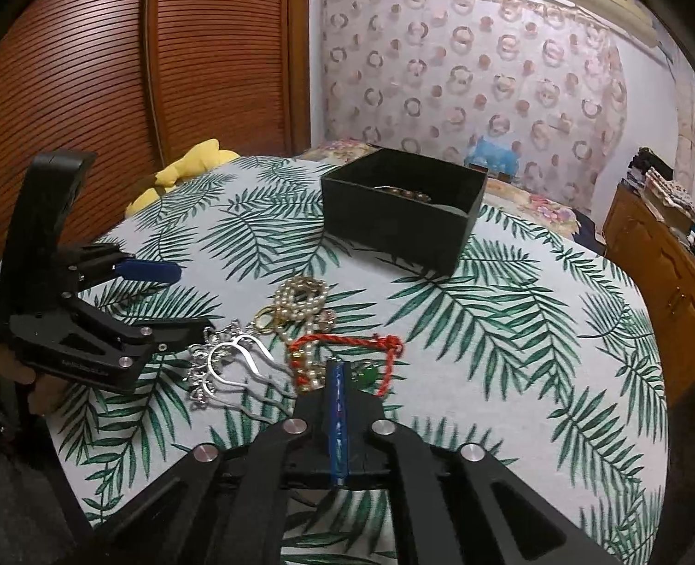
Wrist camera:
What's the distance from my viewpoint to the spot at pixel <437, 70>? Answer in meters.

Roughly 1.501 m.

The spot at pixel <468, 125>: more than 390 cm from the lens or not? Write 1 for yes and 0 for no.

0

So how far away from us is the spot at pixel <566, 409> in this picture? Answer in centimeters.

Roughly 12.9 cm.

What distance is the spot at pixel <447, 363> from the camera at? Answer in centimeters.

Roughly 16.3 cm.

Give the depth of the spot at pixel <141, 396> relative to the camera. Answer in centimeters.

Roughly 13.6 cm.

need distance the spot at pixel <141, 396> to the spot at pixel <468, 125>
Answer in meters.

Roughly 2.173 m.

